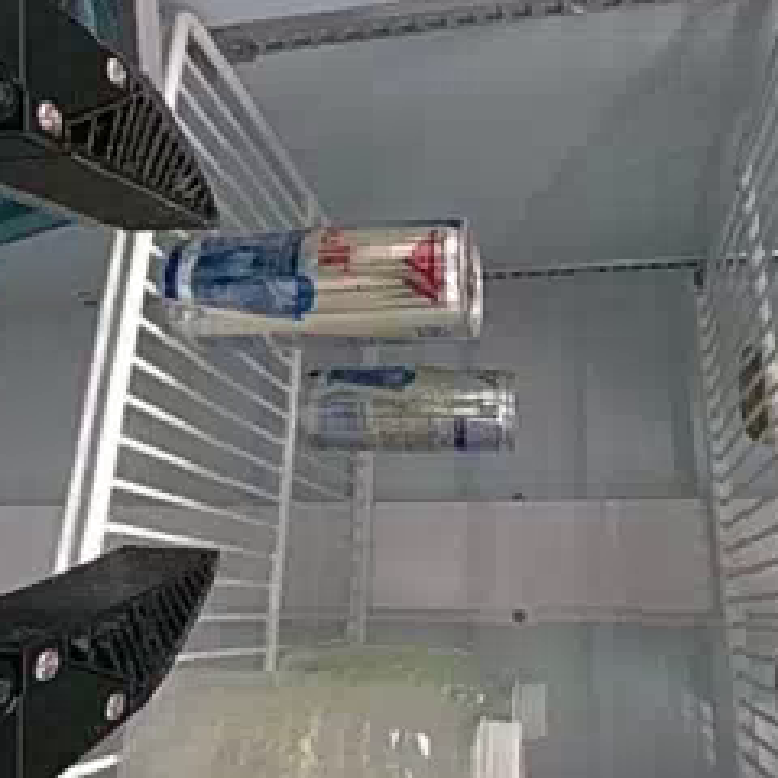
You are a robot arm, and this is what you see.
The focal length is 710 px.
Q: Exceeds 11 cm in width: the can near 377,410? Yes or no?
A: no
